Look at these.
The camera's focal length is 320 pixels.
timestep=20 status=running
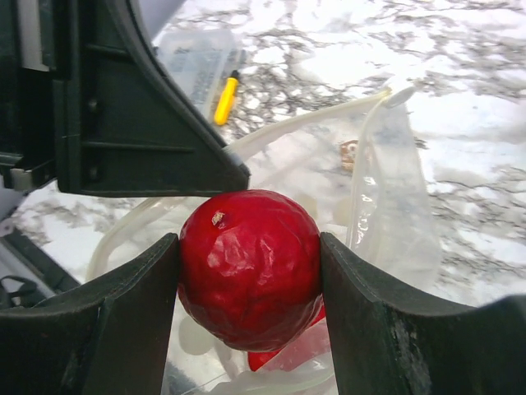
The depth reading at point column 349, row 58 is 0.484 m.
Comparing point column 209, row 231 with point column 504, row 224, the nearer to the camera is point column 209, row 231.
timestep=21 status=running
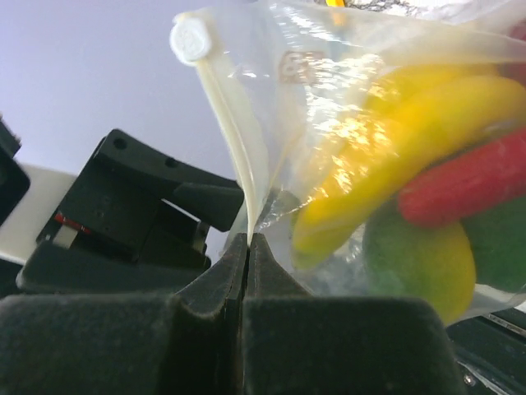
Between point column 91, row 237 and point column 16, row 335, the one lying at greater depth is point column 91, row 237.
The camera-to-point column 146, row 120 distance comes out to 0.644 m.
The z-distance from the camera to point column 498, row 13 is 0.237 m.
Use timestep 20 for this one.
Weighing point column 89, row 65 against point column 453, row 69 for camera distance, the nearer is point column 89, row 65.
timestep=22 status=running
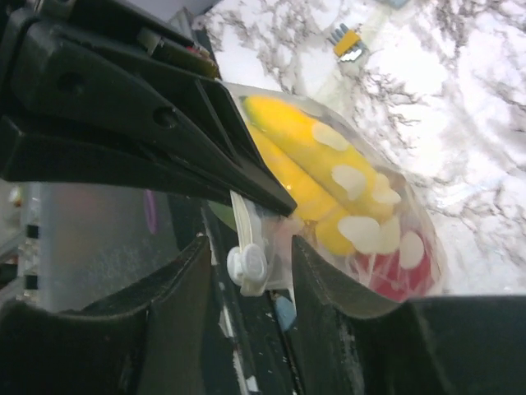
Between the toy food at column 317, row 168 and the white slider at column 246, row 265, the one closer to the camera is the white slider.
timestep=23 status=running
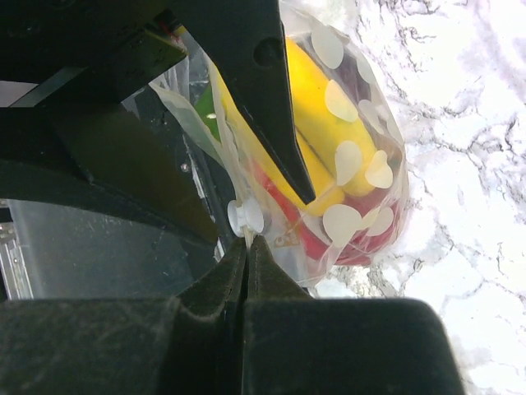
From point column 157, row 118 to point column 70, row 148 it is 0.396 m.
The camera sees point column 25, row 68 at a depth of 0.083 m.
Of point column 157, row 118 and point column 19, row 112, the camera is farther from point column 157, row 118.
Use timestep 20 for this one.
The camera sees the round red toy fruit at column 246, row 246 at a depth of 0.123 m.
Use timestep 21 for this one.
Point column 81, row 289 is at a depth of 0.152 m.
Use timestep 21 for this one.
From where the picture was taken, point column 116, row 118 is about 0.628 m away.
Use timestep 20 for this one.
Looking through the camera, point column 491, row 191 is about 0.354 m away.
